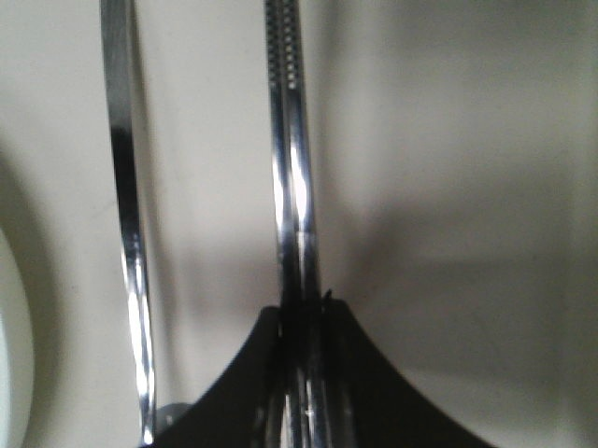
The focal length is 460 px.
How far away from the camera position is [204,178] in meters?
0.14

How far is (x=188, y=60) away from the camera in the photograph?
0.14m

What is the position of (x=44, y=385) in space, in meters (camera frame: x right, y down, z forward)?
(-0.086, 0.059, 0.158)

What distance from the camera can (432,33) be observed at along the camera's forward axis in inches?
4.80

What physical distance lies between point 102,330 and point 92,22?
0.317 ft

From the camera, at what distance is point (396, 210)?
0.422 feet

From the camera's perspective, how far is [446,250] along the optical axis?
0.417 ft

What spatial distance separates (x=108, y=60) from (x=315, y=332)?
10.1cm

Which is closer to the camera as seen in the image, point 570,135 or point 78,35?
point 570,135

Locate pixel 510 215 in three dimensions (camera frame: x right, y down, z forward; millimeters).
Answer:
(57, 1, 123)

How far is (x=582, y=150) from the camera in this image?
0.384ft

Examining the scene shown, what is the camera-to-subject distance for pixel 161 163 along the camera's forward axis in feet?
0.46

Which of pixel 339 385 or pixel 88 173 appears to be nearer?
pixel 339 385

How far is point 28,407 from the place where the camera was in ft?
0.50

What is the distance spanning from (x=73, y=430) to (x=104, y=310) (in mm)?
45

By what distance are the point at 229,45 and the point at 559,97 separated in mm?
89

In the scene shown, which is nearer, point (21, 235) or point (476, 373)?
point (476, 373)

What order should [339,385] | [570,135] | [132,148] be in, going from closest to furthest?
[339,385]
[570,135]
[132,148]

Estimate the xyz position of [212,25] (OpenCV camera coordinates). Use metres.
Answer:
(-0.024, -0.054, 0.133)

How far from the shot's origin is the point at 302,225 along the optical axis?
11.3 centimetres

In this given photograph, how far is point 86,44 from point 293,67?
7.5cm

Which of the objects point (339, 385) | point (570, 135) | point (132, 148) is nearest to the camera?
point (339, 385)

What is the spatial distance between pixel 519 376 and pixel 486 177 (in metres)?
0.06
